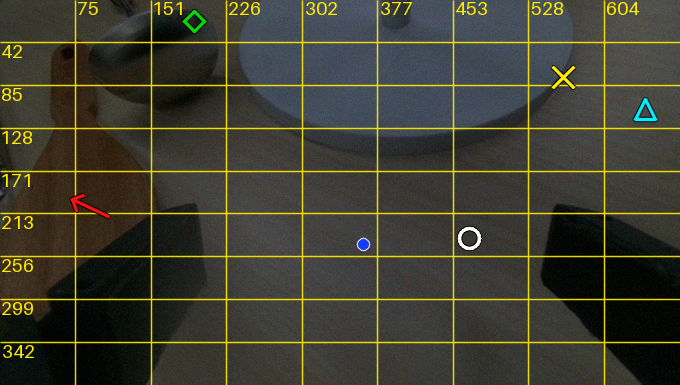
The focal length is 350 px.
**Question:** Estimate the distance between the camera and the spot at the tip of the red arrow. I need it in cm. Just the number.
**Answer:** 17.5

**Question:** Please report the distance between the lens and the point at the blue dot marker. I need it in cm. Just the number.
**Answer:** 15.1

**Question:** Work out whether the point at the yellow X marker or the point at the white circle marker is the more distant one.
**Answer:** point at the yellow X marker

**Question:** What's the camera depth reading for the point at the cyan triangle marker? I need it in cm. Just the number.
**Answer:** 17.5

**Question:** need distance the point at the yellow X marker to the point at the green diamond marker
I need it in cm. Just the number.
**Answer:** 20.1

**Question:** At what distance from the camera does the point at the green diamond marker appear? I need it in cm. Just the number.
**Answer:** 17.8

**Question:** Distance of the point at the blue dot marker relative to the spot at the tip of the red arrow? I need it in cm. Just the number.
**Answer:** 14.8

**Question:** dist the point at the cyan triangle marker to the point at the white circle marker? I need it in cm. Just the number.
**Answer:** 12.0

